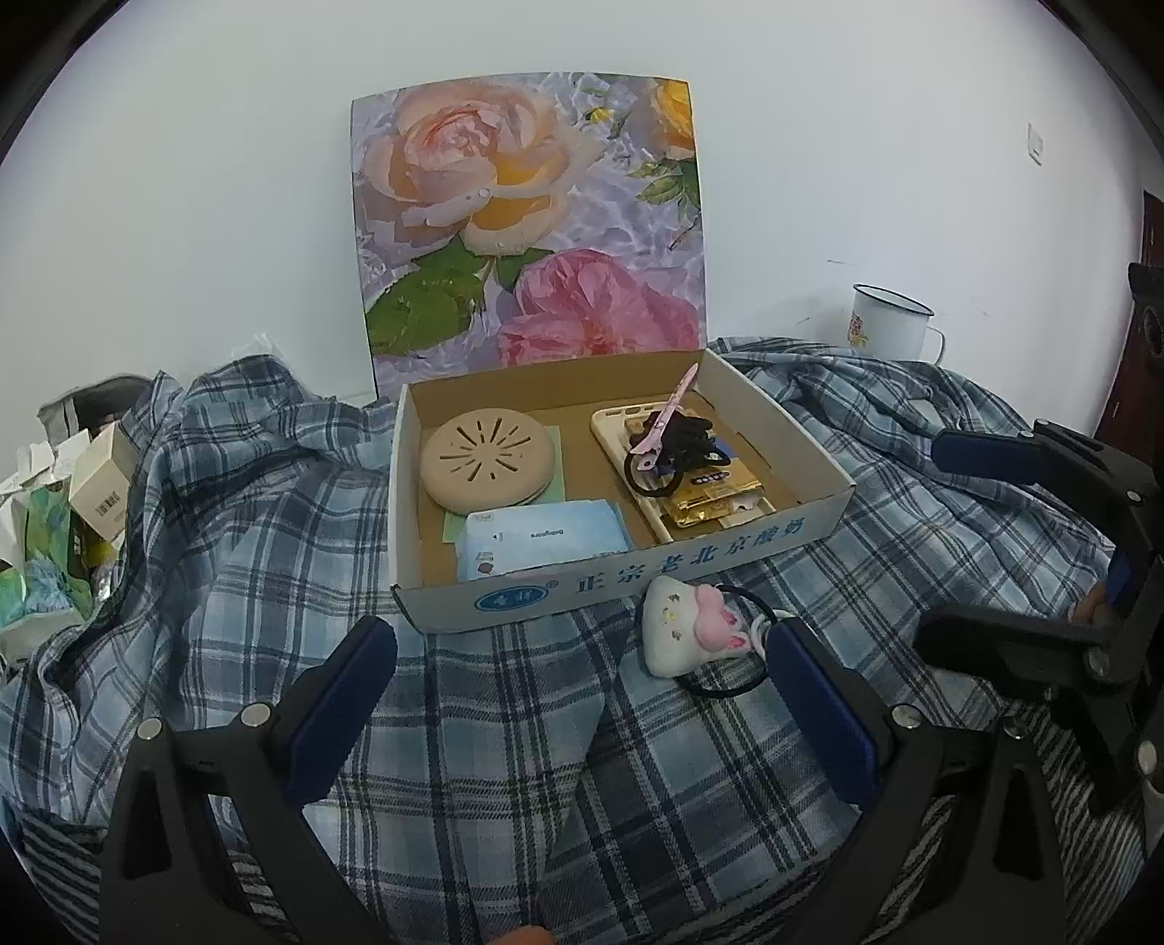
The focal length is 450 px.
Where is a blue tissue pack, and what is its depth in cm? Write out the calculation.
Position in the image: (555, 533)
Edges: (457, 549), (620, 519)
Span in the image = sqrt((620 - 457)^2 + (549 - 519)^2) = 166 px
Physical span ≈ 7.8 cm
Distance from the camera = focal length * physical span / span in the image = 450 * 7.8 / 166 = 21.1 cm
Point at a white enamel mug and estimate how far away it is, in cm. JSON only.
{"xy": [887, 326], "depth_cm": 37.9}
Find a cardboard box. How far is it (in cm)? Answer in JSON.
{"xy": [806, 487], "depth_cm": 25.3}
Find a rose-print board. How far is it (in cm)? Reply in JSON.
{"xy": [531, 221], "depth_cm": 31.0}
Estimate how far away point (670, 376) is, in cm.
34.6
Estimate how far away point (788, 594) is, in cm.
20.9
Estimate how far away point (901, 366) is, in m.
0.384
